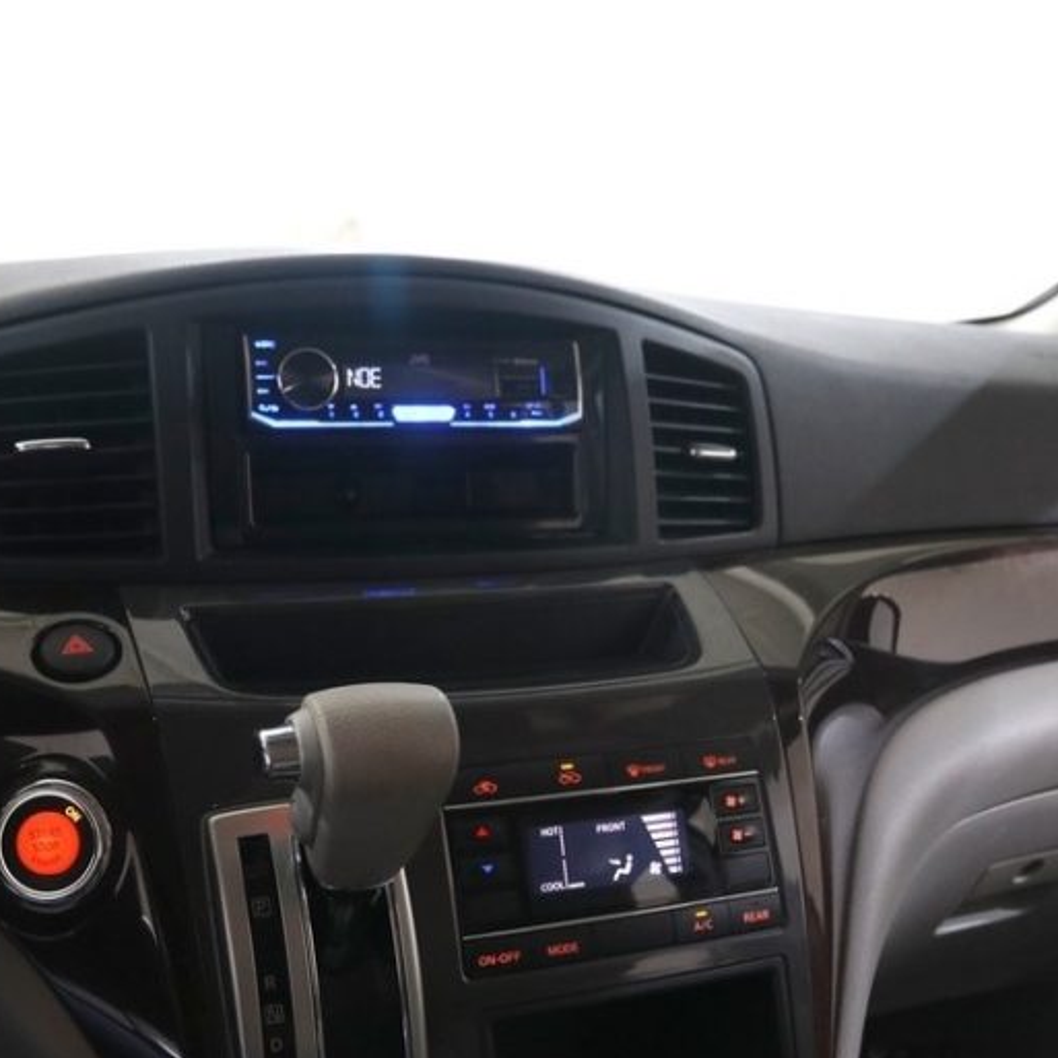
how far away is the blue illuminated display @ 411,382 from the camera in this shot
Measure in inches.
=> 42.1 in
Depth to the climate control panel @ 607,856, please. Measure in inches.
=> 39.0 in
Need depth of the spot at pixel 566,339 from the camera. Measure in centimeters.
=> 108.9 cm
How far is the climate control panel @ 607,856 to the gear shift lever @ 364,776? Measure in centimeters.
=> 23.3 cm
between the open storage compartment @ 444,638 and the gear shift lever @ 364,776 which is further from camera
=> The open storage compartment
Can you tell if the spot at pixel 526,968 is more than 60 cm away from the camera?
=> Yes
